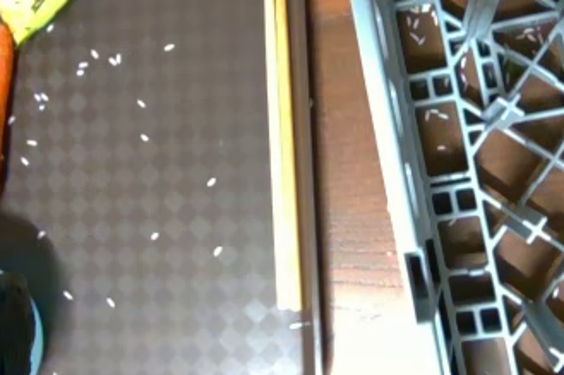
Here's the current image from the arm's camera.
The gripper won't move. Which way, right or left in this image, does the black tray seen at (189,355) have to travel to get in line with it?
a) left
b) right
b
Does a forward move of 25cm take the gripper's fingertips past the black tray seen at (189,355)?
a) Yes
b) No
a
